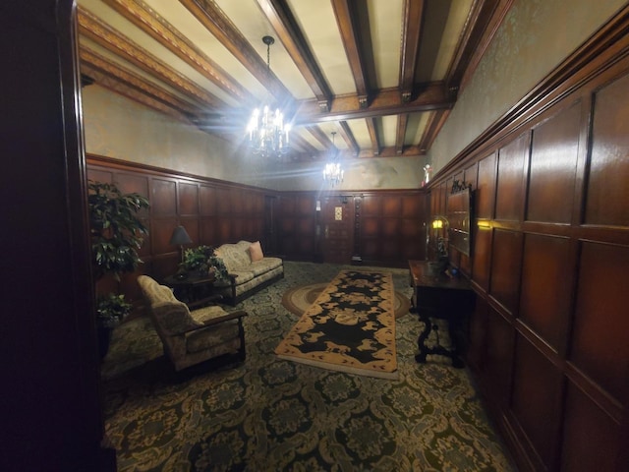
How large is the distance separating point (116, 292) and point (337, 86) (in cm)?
416

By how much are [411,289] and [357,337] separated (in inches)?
91.7

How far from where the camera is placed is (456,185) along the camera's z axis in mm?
3025

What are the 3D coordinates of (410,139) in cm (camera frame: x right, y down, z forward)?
(229, -231, 571)

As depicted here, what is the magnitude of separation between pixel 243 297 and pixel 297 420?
2629 mm

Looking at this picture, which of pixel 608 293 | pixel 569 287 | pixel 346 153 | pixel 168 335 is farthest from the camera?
pixel 346 153

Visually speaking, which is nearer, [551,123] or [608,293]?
[608,293]

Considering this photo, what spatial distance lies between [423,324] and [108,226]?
12.9 ft

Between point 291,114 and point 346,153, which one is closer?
point 291,114

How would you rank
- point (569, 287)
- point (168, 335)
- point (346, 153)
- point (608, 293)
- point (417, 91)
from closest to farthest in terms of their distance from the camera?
point (608, 293) < point (569, 287) < point (168, 335) < point (417, 91) < point (346, 153)

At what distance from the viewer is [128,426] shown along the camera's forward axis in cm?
175

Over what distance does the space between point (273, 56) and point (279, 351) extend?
329 centimetres

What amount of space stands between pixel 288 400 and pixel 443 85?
13.2ft

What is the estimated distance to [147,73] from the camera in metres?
2.90

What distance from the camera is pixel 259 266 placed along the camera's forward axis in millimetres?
4844

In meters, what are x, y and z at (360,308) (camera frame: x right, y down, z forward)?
(0.73, 1.15, 3.80)

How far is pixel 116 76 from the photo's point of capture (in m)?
2.83

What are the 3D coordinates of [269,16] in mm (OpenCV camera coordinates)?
(-383, -1880, 2045)

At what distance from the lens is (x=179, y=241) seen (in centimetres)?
367

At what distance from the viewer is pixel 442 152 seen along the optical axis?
4230mm

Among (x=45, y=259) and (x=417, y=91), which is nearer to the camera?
(x=45, y=259)

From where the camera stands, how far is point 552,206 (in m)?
1.28

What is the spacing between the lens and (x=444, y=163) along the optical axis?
4.04 metres
